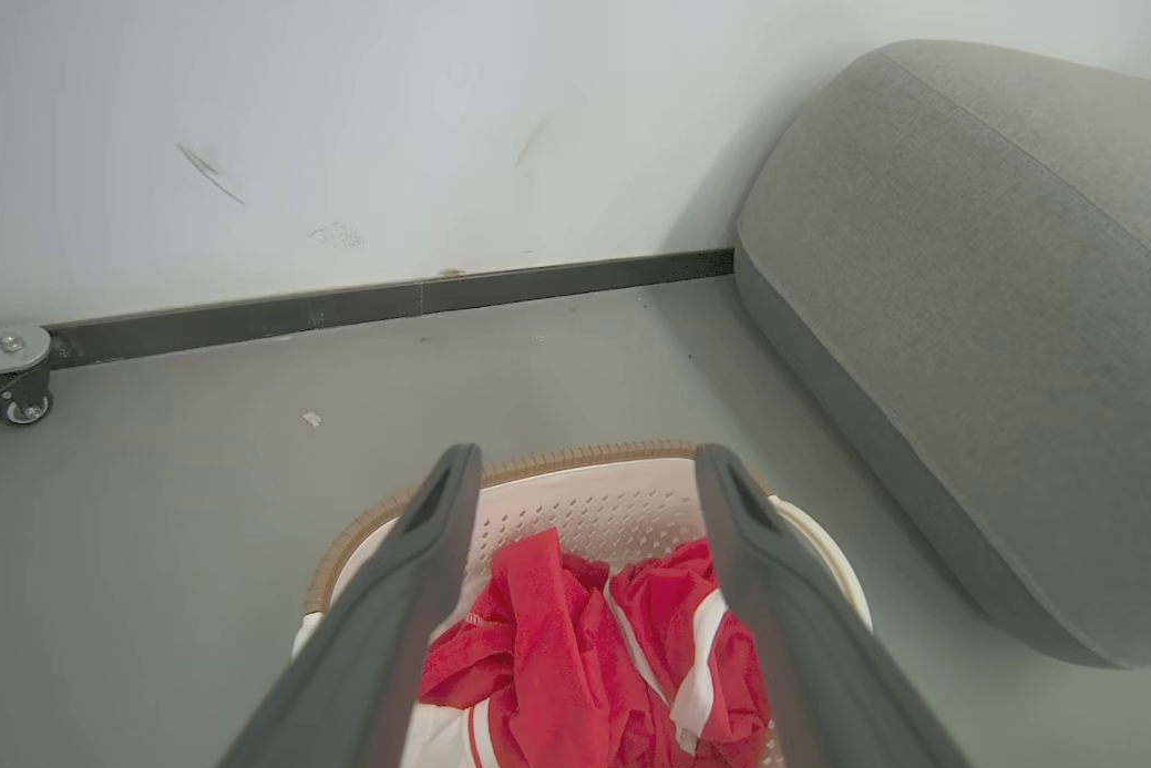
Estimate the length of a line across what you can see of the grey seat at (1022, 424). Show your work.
Physical size ≈ 53.3 cm
Edge pixels: (1022, 53), (1022, 638)
Size in the image = 638 - 53 = 585 px
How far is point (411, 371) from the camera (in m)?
0.555
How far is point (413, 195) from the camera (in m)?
0.492
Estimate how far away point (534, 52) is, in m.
0.434
